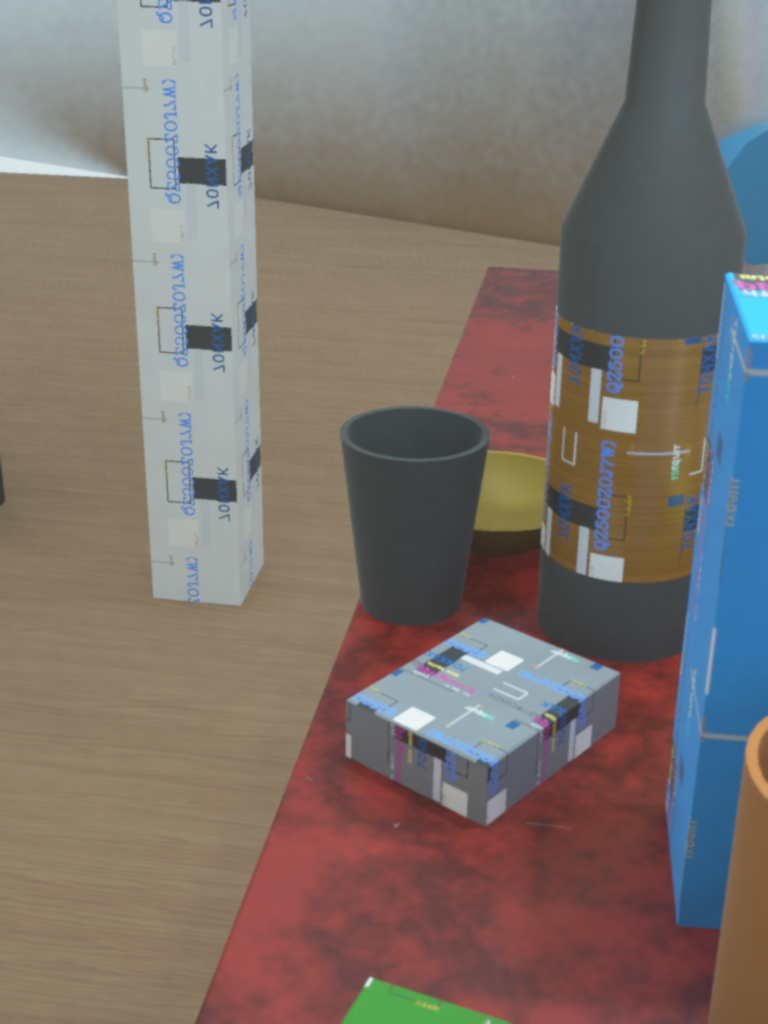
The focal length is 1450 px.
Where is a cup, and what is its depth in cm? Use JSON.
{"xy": [413, 508], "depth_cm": 64.0}
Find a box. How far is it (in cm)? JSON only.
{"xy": [482, 718], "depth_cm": 55.3}
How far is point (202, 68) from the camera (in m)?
1.924
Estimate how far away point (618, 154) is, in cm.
57.5
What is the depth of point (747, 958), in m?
0.394
